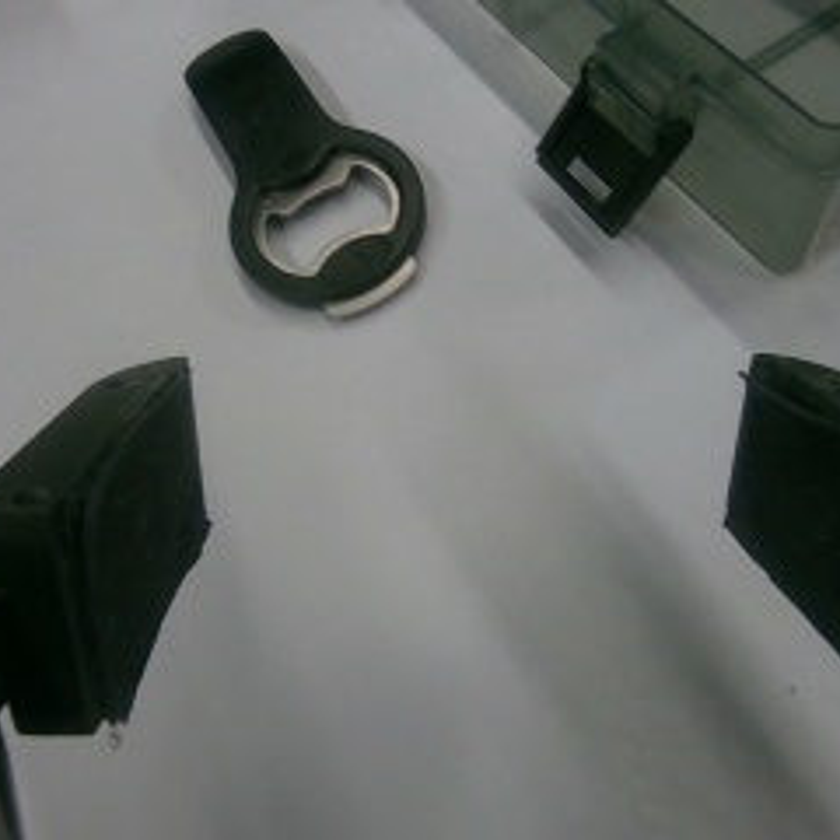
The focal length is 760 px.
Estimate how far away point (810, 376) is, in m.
0.088
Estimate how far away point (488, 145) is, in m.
0.178
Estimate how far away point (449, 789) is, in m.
0.122
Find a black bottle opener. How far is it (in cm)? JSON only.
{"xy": [295, 152], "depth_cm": 18.0}
